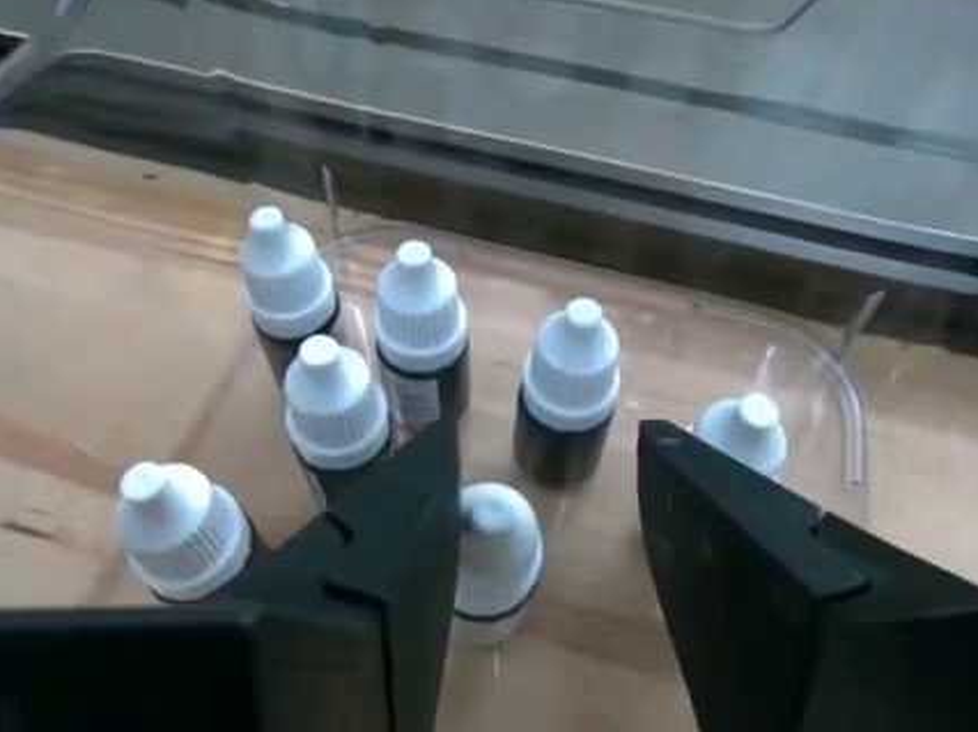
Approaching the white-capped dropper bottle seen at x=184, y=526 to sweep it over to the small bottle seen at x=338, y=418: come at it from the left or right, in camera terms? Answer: left
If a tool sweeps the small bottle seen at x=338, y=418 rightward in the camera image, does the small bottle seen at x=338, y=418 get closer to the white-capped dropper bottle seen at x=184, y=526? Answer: no
